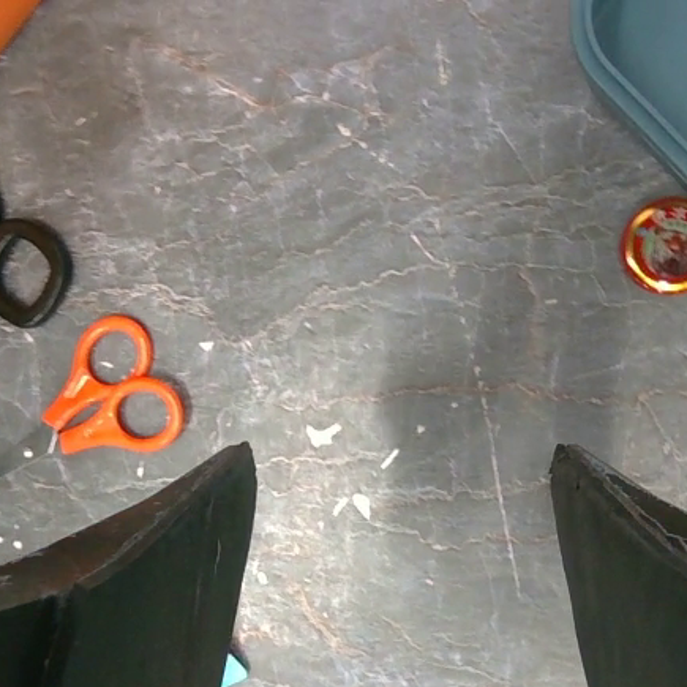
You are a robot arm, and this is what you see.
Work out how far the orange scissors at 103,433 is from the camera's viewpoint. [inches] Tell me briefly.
Depth: 8.7 inches.
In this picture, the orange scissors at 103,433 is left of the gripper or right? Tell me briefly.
Pretty sure it's left.
